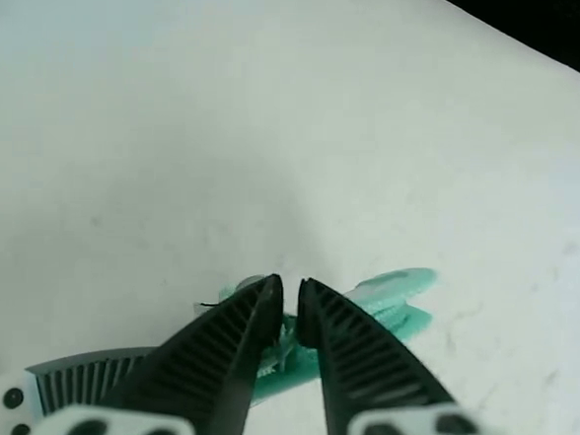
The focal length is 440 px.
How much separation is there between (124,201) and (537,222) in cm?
32.1

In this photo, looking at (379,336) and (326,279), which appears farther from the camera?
(326,279)

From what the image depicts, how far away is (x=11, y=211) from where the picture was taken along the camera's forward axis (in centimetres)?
34.3

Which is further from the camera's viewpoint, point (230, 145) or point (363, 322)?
point (230, 145)

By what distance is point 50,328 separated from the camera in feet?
1.06

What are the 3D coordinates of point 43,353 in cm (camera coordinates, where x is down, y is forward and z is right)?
(9.6, 32.0, -17.3)

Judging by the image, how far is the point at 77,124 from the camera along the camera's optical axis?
1.174ft

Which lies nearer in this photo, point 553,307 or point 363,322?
point 363,322

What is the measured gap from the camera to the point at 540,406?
1.034 ft

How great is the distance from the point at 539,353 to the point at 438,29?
0.27 meters

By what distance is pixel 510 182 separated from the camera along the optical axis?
352 millimetres

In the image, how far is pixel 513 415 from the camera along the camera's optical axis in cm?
31.3

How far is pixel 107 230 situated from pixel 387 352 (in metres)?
0.29

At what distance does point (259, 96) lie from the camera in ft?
1.20

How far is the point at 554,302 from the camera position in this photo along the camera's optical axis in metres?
0.33

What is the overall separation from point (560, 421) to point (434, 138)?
0.755ft

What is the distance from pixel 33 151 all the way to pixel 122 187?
0.249 ft

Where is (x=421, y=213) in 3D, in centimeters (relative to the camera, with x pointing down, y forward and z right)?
(-0.3, 34.5, 10.3)

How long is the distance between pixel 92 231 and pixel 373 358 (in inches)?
11.63

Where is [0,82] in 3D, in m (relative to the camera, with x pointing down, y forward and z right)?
(-0.108, 0.365, -0.231)

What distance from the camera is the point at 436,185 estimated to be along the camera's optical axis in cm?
35.1
